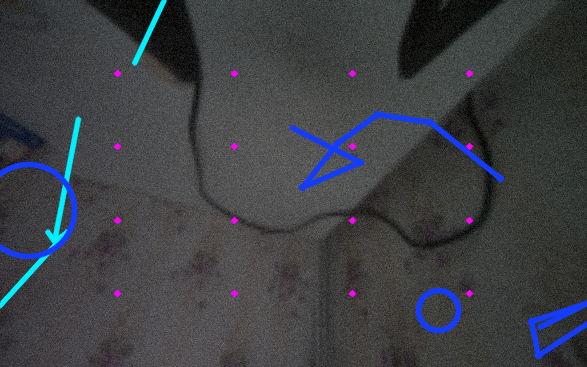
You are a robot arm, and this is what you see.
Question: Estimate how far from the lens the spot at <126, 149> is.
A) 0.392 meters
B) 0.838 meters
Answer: A)

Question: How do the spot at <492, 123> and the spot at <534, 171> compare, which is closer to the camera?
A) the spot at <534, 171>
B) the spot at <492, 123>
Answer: A)

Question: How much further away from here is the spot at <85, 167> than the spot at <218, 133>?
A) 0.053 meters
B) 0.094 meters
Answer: B)

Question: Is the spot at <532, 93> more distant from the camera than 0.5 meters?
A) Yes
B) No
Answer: B)

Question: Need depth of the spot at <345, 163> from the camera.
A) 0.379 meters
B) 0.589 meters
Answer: A)

